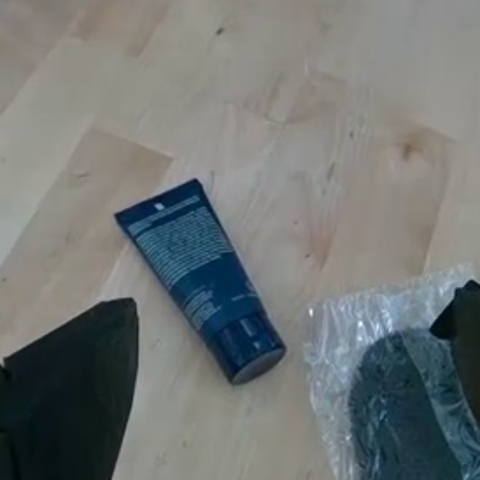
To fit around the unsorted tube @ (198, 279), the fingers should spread 34 millimetres.
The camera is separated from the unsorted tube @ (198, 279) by 251 millimetres.
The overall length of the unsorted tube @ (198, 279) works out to 98 millimetres.
